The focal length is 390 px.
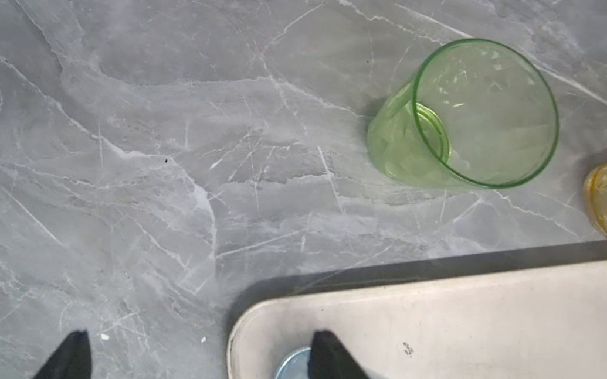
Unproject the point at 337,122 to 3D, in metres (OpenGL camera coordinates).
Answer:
(0.024, 0.052, -0.332)

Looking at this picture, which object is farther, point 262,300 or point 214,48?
point 214,48

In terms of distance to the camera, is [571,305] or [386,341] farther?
[571,305]

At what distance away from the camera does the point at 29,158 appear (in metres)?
0.266

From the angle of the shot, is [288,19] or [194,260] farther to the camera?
[288,19]

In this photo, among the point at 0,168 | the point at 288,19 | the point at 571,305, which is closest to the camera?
the point at 0,168

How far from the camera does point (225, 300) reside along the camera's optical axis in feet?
0.970

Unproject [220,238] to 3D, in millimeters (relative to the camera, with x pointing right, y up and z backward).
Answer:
(-64, -34, -299)

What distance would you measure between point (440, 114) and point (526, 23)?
0.397ft

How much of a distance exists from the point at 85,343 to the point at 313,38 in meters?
0.294

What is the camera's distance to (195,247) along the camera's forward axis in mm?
293

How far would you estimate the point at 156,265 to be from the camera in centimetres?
28.5

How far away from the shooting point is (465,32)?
1.213 feet

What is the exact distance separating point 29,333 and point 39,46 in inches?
8.16

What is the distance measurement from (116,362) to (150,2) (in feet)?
0.866

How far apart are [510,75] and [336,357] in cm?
23.9

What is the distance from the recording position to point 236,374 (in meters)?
0.290

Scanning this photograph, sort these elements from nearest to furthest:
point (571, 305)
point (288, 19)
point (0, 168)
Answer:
1. point (0, 168)
2. point (288, 19)
3. point (571, 305)

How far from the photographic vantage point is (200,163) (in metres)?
0.300

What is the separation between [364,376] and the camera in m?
0.087

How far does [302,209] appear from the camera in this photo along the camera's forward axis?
318 mm

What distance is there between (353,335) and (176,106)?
20.5 cm

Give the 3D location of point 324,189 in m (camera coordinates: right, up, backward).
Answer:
(0.013, 0.001, -0.324)
